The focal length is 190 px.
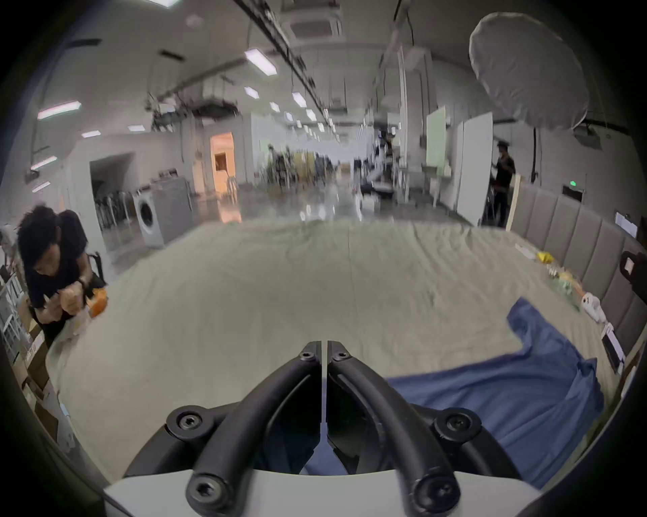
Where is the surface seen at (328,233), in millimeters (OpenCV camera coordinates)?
(17, -107, 778)

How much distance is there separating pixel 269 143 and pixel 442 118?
5.601 metres

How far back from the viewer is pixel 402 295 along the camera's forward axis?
16.36 inches

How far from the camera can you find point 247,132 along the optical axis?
5480 millimetres

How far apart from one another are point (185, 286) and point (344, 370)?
0.547 metres

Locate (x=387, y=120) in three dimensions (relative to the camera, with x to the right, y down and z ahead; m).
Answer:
(2.299, -5.024, 5.531)

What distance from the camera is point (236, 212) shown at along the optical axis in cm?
348.8

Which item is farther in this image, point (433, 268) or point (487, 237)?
point (487, 237)

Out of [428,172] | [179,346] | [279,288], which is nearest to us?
[179,346]

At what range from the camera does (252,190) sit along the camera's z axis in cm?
571.1

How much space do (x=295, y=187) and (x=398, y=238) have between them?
5.290 metres

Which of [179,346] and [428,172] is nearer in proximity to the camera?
[179,346]

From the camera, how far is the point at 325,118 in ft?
19.307

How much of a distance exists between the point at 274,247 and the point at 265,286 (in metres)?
0.240

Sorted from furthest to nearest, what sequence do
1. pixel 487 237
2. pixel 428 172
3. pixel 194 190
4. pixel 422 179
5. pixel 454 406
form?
1. pixel 194 190
2. pixel 422 179
3. pixel 428 172
4. pixel 487 237
5. pixel 454 406

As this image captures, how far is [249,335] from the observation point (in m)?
0.320

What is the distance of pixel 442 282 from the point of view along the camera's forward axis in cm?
44.9

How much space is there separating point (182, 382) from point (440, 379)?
411mm

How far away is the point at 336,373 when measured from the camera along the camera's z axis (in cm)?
7.8

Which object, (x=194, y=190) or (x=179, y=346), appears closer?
(x=179, y=346)

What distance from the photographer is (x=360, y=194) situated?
162.43 inches

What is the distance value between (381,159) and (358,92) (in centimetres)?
458.7

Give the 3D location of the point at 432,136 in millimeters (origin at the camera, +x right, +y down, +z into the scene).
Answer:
(2392, -2707, 3221)
